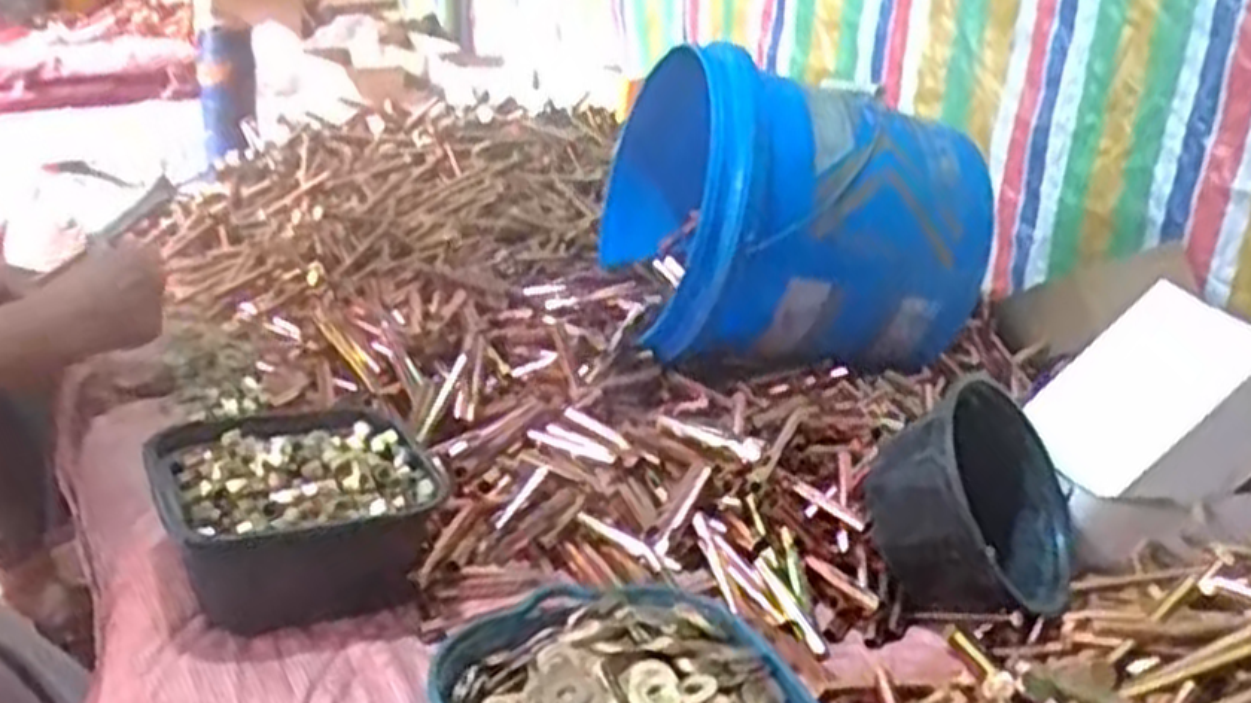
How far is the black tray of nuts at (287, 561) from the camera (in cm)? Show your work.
Endpoints: (149, 483), (450, 485)
Real span ≈ 19.8 cm
Span in pixels = √((450 - 149)² + (485 - 483)²) = 301 px
Focal length ≈ 1170 px
Distance = focal length × real span / span in pixels = 1170 × 19.8 / 301 = 77.0 cm
